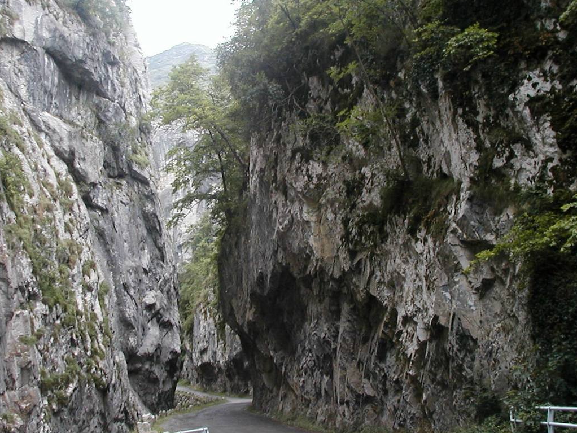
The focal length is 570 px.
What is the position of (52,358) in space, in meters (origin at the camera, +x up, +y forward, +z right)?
(-4.56, 18.00, -7.58)

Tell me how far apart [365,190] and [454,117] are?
16.6ft

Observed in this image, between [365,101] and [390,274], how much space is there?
5988 mm

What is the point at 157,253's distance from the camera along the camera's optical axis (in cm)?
3593

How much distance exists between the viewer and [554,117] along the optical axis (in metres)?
12.2

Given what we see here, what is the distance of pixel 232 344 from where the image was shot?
4743 cm

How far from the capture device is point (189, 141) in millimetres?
74901

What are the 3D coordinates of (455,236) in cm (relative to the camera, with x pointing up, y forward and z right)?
(-48, 1417, 403)

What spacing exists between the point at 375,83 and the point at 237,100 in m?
9.11

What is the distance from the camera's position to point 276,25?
23.2 metres

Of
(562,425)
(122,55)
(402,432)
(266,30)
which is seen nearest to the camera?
(562,425)

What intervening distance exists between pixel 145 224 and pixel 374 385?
20.4 metres

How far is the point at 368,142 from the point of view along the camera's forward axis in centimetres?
1903

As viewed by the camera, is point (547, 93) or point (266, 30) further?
point (266, 30)

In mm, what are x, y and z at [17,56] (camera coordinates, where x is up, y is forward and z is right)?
(7691, 26338, -13037)

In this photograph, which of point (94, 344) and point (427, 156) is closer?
point (427, 156)

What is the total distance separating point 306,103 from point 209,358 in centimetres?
3516

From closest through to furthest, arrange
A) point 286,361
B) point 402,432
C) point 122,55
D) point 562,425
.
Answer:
point 562,425
point 402,432
point 286,361
point 122,55

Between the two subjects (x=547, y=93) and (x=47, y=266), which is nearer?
(x=547, y=93)

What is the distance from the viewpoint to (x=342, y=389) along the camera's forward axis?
20909 millimetres

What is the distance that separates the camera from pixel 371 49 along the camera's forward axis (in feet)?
61.8

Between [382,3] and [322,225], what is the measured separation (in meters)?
8.33

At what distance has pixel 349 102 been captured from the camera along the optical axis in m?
20.7
